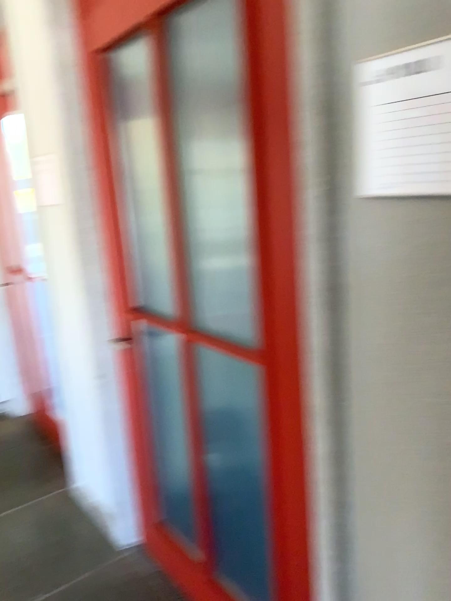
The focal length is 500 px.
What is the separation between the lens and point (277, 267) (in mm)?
1148

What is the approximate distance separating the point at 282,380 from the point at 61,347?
1.61 meters

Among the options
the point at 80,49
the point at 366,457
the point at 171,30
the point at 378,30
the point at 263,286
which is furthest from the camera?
the point at 171,30

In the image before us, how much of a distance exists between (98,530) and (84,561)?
0.65 feet

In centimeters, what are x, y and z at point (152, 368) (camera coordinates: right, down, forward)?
(-31, 33, 218)

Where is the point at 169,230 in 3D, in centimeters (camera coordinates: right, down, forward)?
(-18, -21, 167)

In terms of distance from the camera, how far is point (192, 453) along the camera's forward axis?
6.82 ft

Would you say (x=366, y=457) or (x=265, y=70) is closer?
(x=366, y=457)

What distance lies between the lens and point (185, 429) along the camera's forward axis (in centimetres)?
203

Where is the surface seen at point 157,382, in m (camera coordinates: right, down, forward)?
(-0.30, 0.40, 2.22)

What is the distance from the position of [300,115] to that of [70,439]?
7.62 ft

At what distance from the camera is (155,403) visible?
228 centimetres

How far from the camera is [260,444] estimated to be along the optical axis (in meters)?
1.36

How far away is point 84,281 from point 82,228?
0.23 meters

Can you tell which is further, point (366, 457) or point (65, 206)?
point (65, 206)

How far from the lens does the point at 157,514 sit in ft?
6.75

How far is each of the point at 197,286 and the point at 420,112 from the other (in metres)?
1.44

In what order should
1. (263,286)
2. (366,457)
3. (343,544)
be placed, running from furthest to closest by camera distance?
(263,286), (343,544), (366,457)

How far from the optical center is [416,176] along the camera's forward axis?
0.76 metres

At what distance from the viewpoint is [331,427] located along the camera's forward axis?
0.98 metres

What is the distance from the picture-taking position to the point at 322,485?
103 cm

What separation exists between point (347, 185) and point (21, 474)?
2700 millimetres
